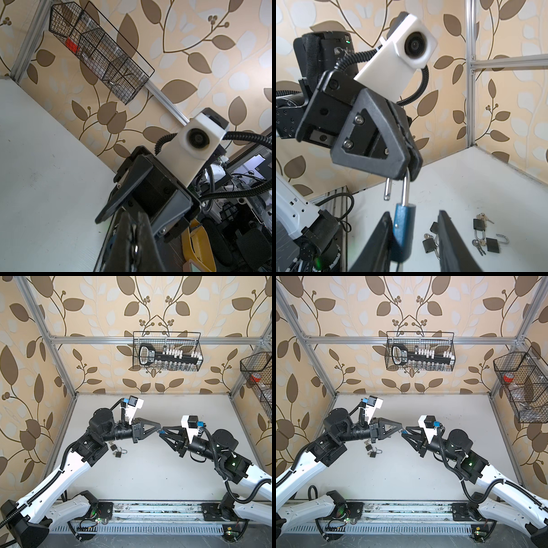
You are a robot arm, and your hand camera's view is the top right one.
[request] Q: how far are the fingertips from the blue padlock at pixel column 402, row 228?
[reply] 0.7 in.
